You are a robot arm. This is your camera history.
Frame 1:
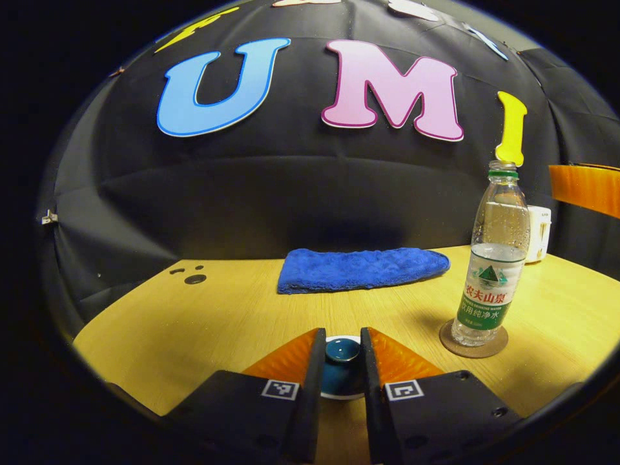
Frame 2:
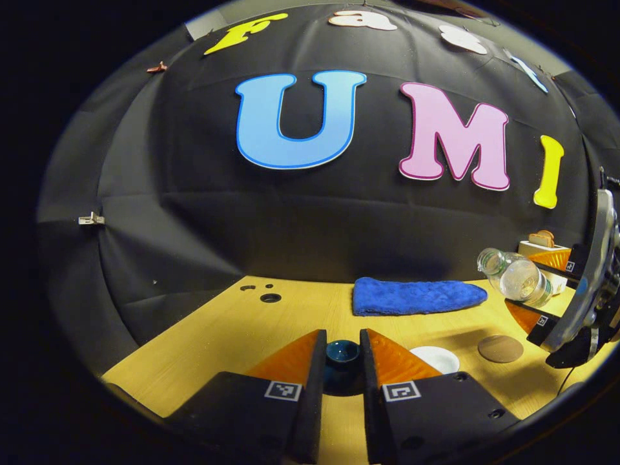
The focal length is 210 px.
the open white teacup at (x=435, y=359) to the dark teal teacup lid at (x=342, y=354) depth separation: 6.1 cm.
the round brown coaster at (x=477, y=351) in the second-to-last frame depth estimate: 12.6 cm.
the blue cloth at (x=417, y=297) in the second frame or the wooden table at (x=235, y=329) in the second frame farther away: The blue cloth.
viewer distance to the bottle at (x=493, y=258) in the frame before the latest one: 12.2 cm.
